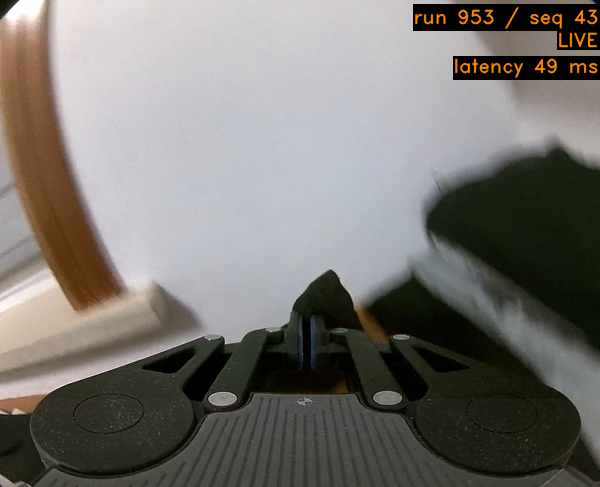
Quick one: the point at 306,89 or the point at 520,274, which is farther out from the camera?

The point at 306,89.

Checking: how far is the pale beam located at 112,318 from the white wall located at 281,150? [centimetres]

22.1 cm.

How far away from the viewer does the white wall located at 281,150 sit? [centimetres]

24.3 cm.

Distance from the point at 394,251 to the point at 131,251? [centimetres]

28.8 cm.

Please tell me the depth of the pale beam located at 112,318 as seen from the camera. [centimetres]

20.9 cm.

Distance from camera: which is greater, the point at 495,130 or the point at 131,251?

The point at 495,130.

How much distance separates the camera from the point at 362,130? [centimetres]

25.9 cm.

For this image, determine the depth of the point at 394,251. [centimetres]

32.7 cm.

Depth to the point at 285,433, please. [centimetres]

4.5 cm.

